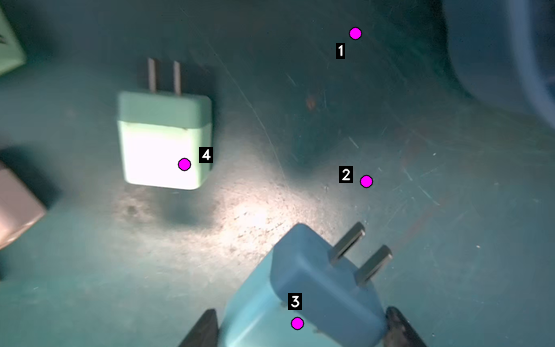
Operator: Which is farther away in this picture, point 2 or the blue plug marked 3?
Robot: Point 2
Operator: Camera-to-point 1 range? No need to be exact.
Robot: Approx. 15 cm
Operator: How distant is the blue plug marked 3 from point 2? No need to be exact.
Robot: Approx. 11 cm
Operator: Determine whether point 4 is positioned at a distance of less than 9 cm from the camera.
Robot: No
